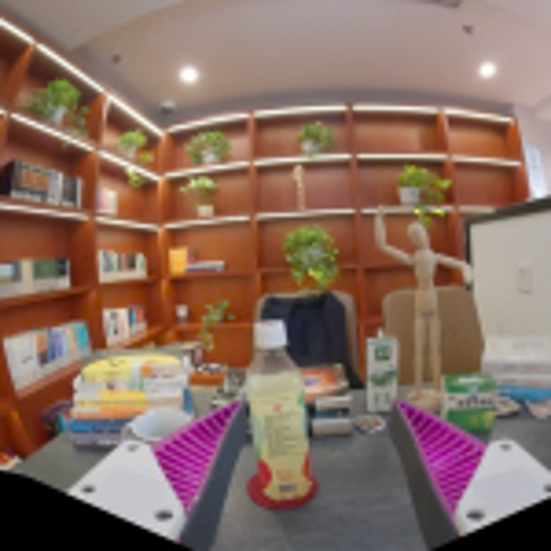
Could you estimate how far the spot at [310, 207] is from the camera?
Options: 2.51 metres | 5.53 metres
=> 2.51 metres
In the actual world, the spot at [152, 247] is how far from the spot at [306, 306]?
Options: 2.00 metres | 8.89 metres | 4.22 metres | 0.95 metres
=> 2.00 metres
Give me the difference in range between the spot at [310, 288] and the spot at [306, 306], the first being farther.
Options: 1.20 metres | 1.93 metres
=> 1.20 metres
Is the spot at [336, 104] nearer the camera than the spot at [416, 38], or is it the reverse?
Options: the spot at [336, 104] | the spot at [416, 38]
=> the spot at [416, 38]
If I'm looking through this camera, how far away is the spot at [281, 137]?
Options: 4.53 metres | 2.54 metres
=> 2.54 metres
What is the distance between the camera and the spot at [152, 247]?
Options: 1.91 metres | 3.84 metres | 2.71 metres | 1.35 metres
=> 2.71 metres
